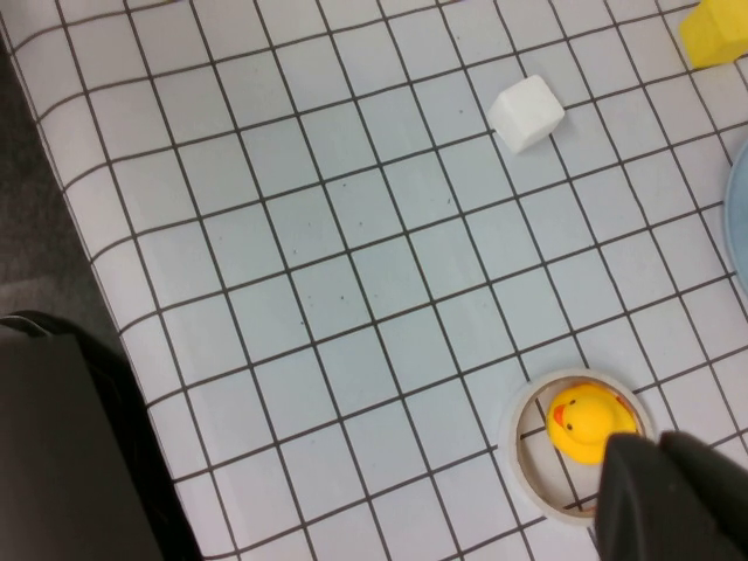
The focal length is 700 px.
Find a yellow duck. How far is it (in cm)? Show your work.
Position in the image: (586, 414)
Edges: (556, 447), (617, 396)
Size in the image = sqrt((617 - 556)**2 + (447 - 396)**2) = 80 px
True size ~ 4.8 cm
Depth = focal length * true size / size in the image = 700 * 4.8 / 80 = 42.0 cm
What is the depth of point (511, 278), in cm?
45.8
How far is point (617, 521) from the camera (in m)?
0.104
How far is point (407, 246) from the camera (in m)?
0.454
